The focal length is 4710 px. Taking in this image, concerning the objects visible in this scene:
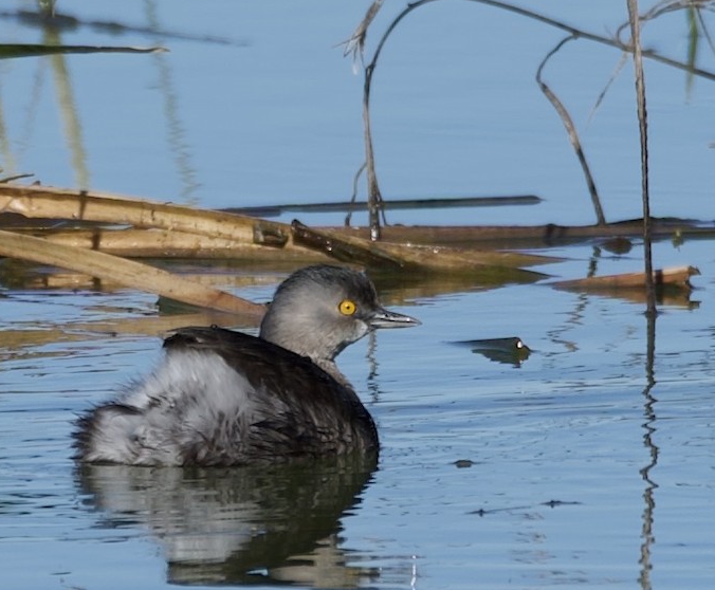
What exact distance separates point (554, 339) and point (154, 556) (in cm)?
441

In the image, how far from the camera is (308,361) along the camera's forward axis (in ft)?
44.2

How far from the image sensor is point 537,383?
1387 centimetres

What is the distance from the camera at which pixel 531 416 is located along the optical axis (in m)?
13.2

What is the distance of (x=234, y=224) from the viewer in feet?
55.5

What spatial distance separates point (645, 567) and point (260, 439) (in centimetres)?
286

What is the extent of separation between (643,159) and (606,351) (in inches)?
35.1

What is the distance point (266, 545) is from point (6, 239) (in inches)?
181

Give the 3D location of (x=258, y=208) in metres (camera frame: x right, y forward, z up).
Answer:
(-0.37, 17.70, 0.32)

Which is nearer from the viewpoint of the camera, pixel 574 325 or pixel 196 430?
pixel 196 430

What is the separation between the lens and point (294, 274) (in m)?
14.4

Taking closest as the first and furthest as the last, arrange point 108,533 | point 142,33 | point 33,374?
point 108,533, point 33,374, point 142,33

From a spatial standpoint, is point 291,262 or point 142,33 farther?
point 142,33

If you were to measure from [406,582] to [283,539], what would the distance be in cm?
115

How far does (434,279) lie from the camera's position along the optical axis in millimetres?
16829

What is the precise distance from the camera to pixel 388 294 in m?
16.5

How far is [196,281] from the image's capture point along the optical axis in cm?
1580

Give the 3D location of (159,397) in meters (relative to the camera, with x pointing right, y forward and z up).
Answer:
(-0.54, 12.81, -0.28)

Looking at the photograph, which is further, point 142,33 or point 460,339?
point 142,33

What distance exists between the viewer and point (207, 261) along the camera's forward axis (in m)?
17.0

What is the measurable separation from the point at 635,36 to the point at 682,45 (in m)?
9.94

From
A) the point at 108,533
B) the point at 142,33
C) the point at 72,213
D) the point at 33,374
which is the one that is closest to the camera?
the point at 108,533

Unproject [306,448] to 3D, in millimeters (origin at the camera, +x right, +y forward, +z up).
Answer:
(-141, 12990, -424)
